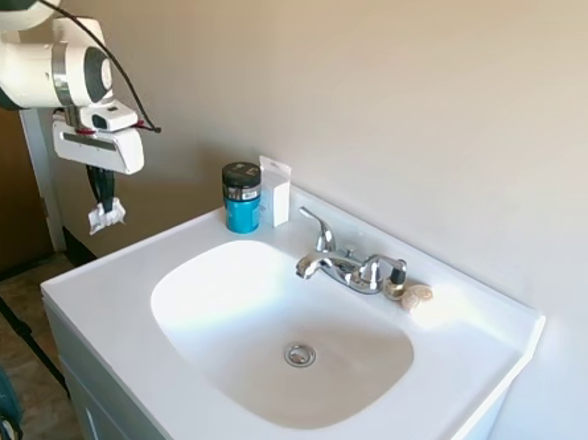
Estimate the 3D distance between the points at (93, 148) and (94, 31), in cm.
20.2
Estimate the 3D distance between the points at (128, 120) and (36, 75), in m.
0.168
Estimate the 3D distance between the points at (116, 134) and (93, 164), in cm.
10.7
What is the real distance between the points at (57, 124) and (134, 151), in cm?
17.7
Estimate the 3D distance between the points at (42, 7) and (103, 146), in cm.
35.1
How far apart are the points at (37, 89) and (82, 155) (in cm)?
19.9
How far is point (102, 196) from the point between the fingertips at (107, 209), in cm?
3.6
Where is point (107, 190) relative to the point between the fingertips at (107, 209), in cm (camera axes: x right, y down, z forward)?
1.1, -3.3, -3.1
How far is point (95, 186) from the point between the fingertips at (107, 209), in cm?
5.2
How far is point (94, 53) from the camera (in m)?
0.787
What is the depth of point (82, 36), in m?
0.808
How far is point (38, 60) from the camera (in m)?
0.760
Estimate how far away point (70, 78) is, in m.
0.768
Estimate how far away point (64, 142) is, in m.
0.970
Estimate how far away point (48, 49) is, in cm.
77.0
